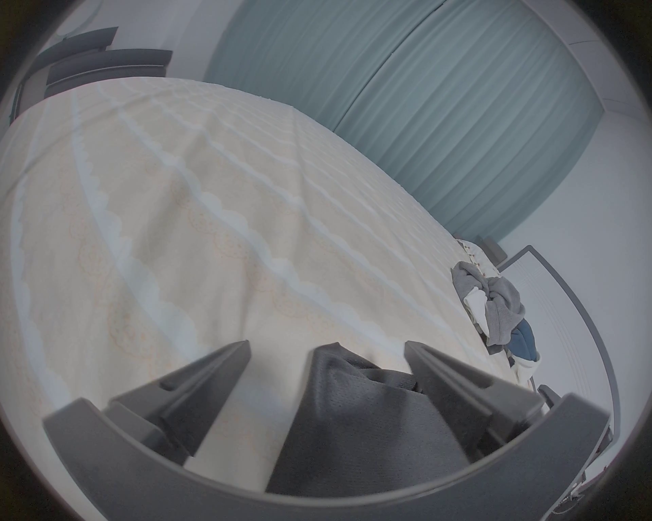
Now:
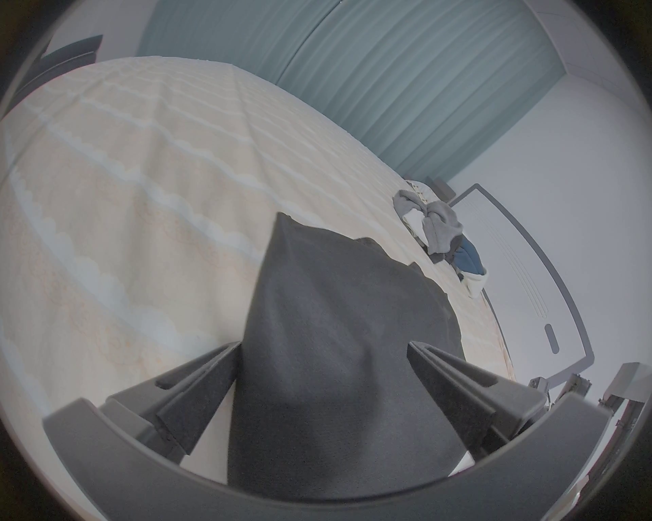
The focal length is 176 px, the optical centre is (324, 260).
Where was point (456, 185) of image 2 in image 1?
[507, 245]
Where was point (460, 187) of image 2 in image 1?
[512, 248]
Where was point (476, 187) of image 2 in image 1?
[529, 250]
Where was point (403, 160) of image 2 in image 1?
[454, 216]
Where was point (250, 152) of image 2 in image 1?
[299, 220]
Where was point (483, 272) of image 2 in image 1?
[536, 357]
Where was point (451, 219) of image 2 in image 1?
[514, 301]
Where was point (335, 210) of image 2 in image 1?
[398, 310]
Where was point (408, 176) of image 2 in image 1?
[458, 234]
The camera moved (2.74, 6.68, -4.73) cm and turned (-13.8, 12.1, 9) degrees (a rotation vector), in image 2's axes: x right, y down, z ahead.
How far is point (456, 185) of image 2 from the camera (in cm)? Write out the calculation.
Same point in image 1: (507, 245)
Lens distortion: too large to triangulate
Estimated depth: about 133.1 cm
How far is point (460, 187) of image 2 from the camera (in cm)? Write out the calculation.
Same point in image 1: (512, 248)
Lens distortion: too large to triangulate
Estimated depth: about 127.8 cm
